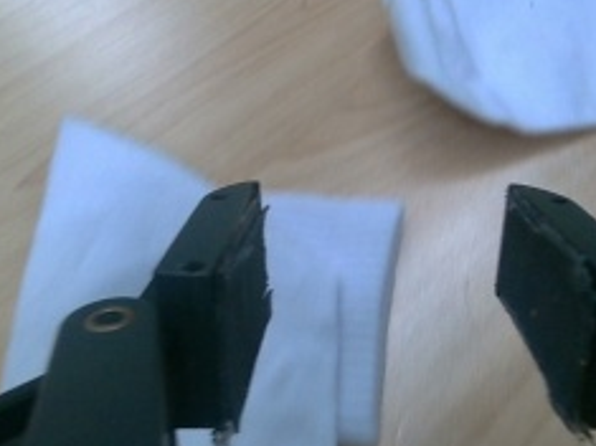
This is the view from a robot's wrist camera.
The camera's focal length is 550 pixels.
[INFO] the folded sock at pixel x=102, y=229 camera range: 6.0 in
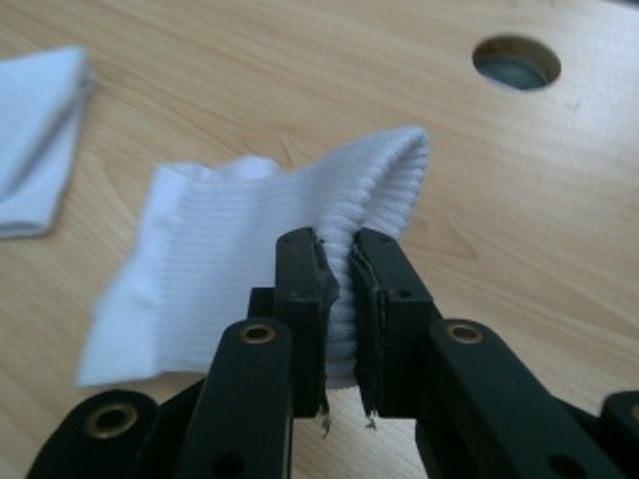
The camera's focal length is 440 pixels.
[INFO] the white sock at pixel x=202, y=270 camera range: 7.2 in
